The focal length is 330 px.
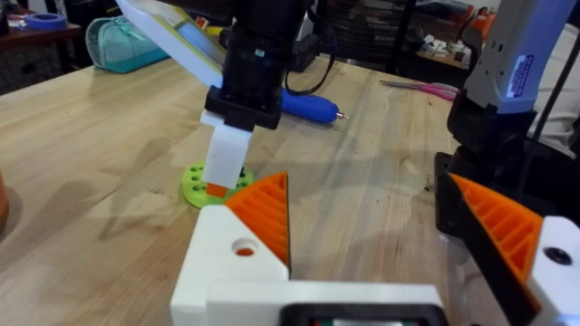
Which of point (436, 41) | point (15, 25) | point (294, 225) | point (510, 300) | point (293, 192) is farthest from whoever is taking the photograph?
point (436, 41)

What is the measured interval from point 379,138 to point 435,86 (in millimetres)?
374

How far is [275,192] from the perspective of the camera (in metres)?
0.147

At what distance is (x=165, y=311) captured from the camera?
287mm

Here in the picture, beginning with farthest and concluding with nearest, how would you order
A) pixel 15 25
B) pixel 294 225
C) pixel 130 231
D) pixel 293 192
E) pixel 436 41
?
1. pixel 436 41
2. pixel 15 25
3. pixel 293 192
4. pixel 294 225
5. pixel 130 231

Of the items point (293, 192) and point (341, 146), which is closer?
point (293, 192)

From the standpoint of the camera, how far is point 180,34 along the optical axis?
29.2 cm

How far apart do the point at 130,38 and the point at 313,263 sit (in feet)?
1.976

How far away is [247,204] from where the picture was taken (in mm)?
139

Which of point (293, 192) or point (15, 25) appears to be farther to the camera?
point (15, 25)

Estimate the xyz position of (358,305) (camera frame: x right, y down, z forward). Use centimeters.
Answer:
(1.8, 3.5, 8.3)

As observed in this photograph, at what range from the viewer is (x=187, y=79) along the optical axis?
2.307ft

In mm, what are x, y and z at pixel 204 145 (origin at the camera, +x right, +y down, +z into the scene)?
(-128, -32, 509)

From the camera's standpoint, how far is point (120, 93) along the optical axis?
0.607 metres

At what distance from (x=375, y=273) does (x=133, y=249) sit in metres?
0.253

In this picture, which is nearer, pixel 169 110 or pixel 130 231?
pixel 130 231

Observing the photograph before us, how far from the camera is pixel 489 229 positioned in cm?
13.1

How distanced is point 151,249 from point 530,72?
0.432 m

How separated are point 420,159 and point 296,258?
32.3 cm

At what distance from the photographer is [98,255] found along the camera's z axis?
32.2cm

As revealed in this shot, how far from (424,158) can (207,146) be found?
1.205ft

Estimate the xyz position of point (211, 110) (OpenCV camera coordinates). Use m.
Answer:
(-0.064, -0.047, 0.277)

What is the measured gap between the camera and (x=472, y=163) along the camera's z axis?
1.347 feet
